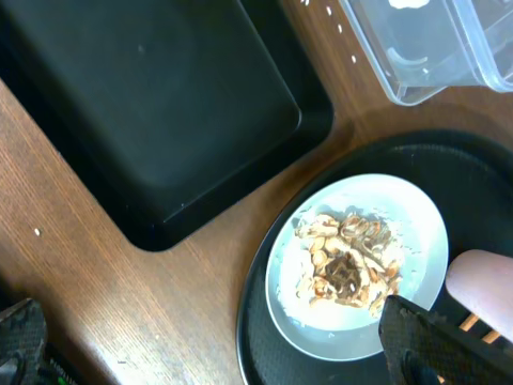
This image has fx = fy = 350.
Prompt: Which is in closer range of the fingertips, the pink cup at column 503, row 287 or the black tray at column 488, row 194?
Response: the pink cup

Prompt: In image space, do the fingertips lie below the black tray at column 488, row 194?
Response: yes

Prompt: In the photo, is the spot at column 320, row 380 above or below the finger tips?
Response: below

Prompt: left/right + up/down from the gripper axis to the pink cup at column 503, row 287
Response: right by 255 mm, then down by 135 mm

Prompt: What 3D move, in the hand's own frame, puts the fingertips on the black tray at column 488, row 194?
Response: right by 283 mm, then down by 85 mm, then forward by 250 mm

